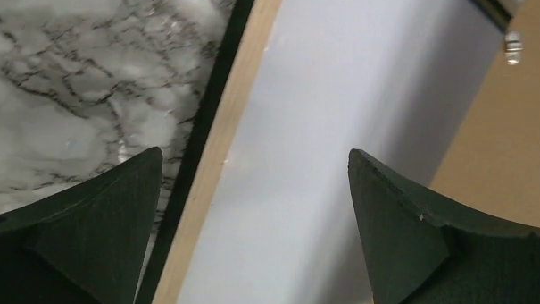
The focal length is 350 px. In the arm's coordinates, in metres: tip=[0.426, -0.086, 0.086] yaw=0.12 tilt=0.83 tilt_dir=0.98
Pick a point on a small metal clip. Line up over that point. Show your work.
Small metal clip: pixel (512, 40)
Spot straight below the gripper: (208, 129)
Gap right in the picture ≈ 0.204 m
Gap up in the picture ≈ 0.041 m
Picture right, in the arm's axes = (cos(yaw), sin(yaw)) = (cos(0.12), sin(0.12)) = (0.993, 0.120)
Picture up, in the arm's axes = (-sin(yaw), cos(yaw)) = (-0.120, 0.993)
Move = gap right · picture right + gap up · picture up = 0.204 · (0.993, 0.120) + 0.041 · (-0.120, 0.993) = (0.198, 0.065) m
New position = tip + move = (0.426, -0.086) + (0.198, 0.065) = (0.624, -0.021) m
Length of the move = √(0.198² + 0.065²) = 0.208 m
Lined up before the move (within 0.02 m)? 0.208 ≥ 0.02, so no
